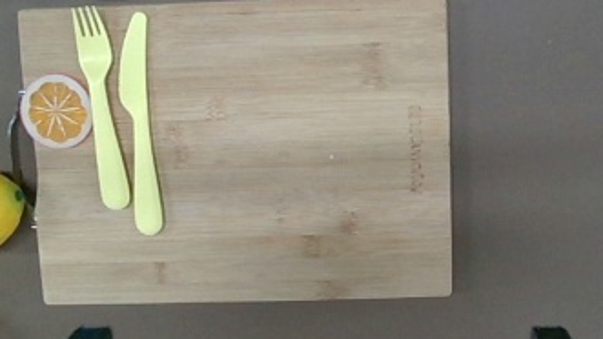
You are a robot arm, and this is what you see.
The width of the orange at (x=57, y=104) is 0.054m.
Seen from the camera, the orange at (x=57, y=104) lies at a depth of 0.543m.
